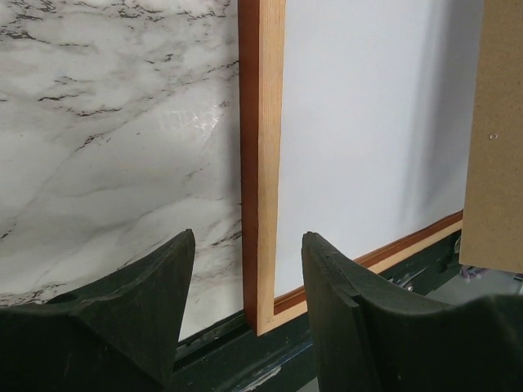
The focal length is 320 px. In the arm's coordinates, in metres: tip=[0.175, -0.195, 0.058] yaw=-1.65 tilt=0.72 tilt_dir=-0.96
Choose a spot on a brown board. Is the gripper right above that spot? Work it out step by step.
Brown board: at (493, 220)
Spot straight below the gripper: (206, 204)
Offset right in the image: about 0.198 m
Offset up in the image: about -0.037 m
Image right, in the arm's axes = (cos(yaw), sin(yaw)) = (cos(-1.65), sin(-1.65)) = (-0.079, -0.997)
Image up, in the arm's axes = (-sin(yaw), cos(yaw)) = (0.997, -0.079)
Move = offset right * image right + offset up * image up = 0.198 * (-0.079, -0.997) + (-0.037) * (0.997, -0.079) = (-0.053, -0.194) m
New position = tip + move = (0.175, -0.195) + (-0.053, -0.194) = (0.122, -0.389) m
Distance to move = sqrt((-0.053)^2 + (-0.194)^2) = 0.201 m
Lined up (within 0.02 m)? 0.201 >= 0.02, so no
